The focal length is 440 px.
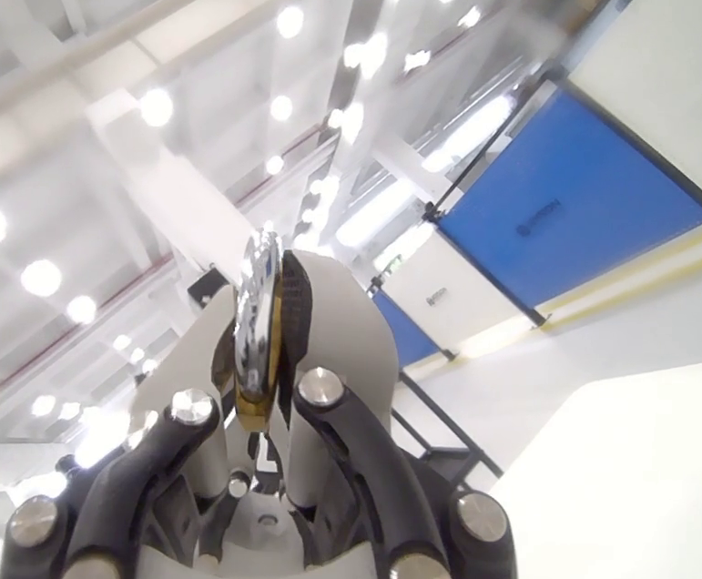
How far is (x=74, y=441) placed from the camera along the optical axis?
516.7cm

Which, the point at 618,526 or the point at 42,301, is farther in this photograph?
the point at 42,301

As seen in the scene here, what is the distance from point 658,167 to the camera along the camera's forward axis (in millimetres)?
2199

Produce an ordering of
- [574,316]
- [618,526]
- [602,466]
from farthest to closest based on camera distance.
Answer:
[574,316], [602,466], [618,526]

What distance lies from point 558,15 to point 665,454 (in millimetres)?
5685

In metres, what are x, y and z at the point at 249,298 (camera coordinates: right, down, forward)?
(-0.024, 0.002, 0.104)

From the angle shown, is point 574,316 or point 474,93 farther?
point 474,93

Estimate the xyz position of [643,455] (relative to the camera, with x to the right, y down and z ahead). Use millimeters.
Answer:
(294, 168, 480)

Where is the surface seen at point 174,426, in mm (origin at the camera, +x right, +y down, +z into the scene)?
(-34, 27, 81)

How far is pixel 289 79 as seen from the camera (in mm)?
3670

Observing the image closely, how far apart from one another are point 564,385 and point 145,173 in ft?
8.278

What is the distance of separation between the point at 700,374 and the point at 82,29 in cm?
289.1

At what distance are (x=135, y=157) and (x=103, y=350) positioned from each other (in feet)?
10.662

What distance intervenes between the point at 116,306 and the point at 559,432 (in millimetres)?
4448

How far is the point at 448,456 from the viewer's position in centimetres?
144.8

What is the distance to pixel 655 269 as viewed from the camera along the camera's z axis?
101.40 inches

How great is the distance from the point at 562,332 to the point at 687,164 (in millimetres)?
1180

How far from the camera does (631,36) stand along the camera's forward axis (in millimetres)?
1895

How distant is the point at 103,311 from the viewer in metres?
4.149

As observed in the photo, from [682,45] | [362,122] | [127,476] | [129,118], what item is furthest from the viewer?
[362,122]

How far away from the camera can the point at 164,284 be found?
4.509m

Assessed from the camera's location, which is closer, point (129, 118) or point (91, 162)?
point (129, 118)

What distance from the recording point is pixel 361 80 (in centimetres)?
411.0
